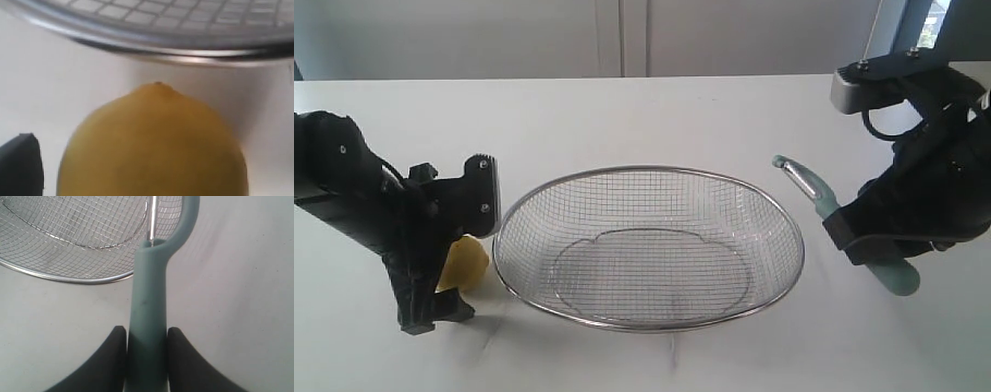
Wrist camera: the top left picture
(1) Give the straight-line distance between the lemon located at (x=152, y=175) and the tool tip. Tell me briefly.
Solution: 3.0 centimeters away.
